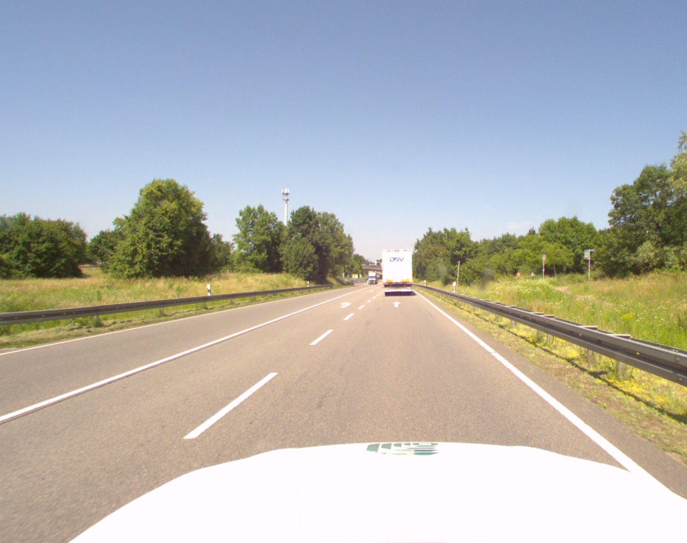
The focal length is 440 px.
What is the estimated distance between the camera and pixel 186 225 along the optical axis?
161ft

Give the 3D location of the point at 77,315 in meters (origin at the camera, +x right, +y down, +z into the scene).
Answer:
(-7.66, 1.27, 13.89)

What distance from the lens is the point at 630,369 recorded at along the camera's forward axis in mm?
5723

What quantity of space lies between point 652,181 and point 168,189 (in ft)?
157

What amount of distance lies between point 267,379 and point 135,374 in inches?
91.9

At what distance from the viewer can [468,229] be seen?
5488 centimetres

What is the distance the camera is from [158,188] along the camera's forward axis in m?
46.5

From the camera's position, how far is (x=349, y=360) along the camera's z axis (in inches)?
327

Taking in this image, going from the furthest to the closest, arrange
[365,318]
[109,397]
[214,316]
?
[214,316]
[365,318]
[109,397]

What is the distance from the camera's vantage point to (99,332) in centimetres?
1399

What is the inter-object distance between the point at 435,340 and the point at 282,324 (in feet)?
21.7

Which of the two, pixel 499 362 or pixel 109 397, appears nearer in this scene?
pixel 109 397

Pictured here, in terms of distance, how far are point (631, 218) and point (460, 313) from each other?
33467 millimetres

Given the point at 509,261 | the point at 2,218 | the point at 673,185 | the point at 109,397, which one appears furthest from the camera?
the point at 2,218

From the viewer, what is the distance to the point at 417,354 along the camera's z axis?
27.8 feet

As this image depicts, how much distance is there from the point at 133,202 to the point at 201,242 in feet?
26.2

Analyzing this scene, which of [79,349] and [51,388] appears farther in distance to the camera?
[79,349]

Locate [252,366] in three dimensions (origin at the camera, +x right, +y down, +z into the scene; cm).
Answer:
(-155, 166, 798)

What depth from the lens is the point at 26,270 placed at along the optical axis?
6707 cm

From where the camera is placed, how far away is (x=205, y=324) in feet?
52.5

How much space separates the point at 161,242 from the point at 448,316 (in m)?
35.5

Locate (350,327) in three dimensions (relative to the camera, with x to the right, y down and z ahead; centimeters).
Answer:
(28, 173, 1378)

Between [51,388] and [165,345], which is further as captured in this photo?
[165,345]
